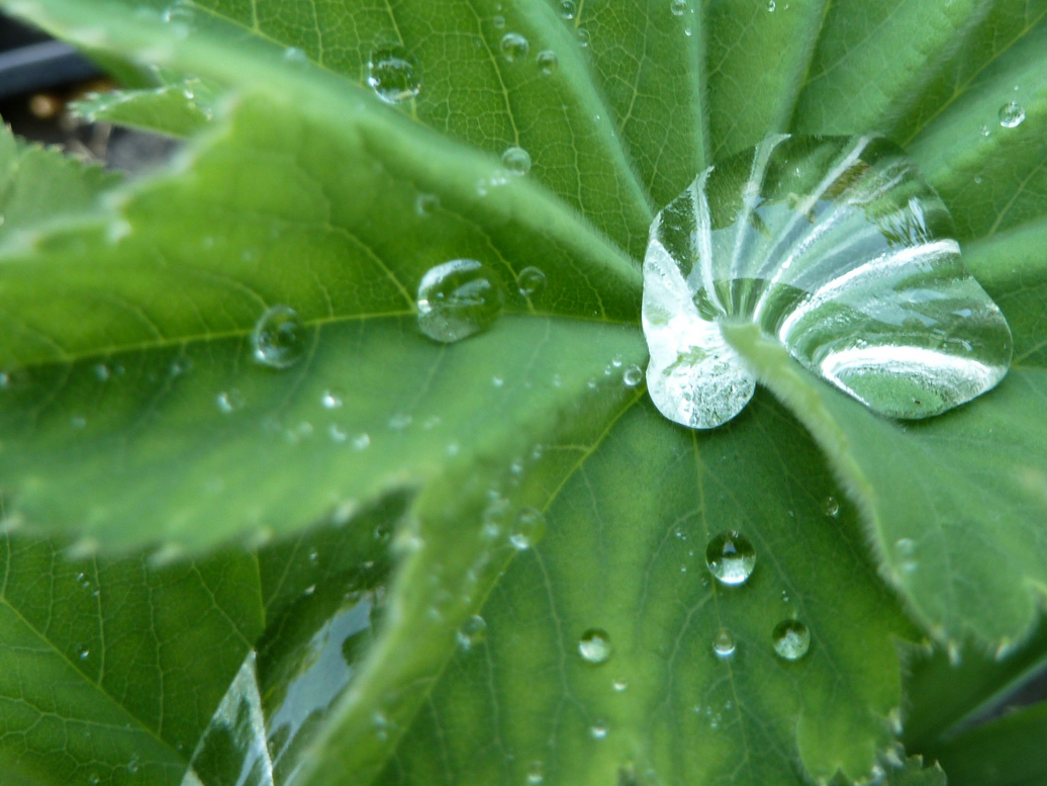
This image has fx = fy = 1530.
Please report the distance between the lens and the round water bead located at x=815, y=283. About 0.068 m
